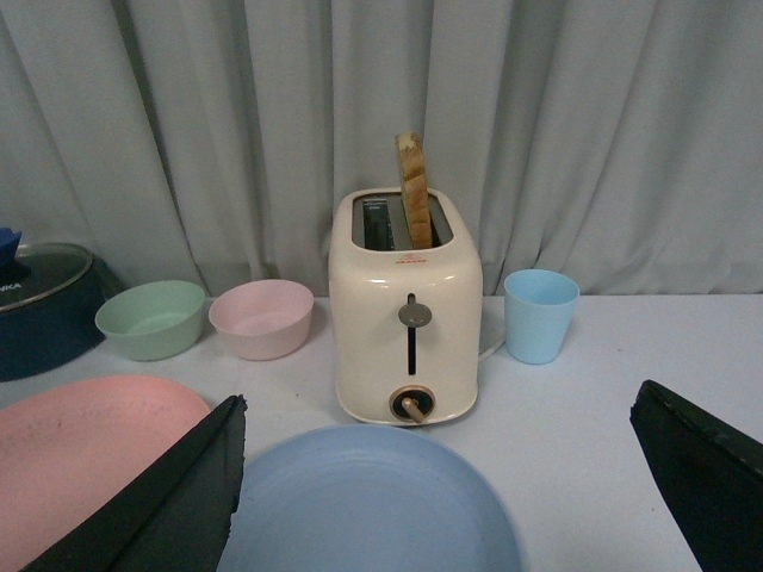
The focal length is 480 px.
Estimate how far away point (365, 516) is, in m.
0.355
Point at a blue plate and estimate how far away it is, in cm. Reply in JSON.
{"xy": [348, 497], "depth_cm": 36.9}
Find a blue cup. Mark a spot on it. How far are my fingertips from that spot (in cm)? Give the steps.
Where the fingertips would meet: at (419, 398), depth ≈ 10.0 cm
Blue cup: at (546, 322), depth ≈ 47.9 cm
Ahead = object depth - fingertip depth = 47.9 - 10.0 = 37.9 cm
Right of the fingertips ≈ 15.9 cm
Down from the fingertips ≈ 0.8 cm
Distance = sqrt(ahead^2 + right^2 + down^2) = sqrt(37.9^2 + 15.9^2 + 0.8^2) = 41.1 cm
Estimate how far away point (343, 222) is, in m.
0.459
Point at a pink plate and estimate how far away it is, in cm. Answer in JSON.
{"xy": [78, 440], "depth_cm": 42.8}
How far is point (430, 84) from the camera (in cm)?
47.4
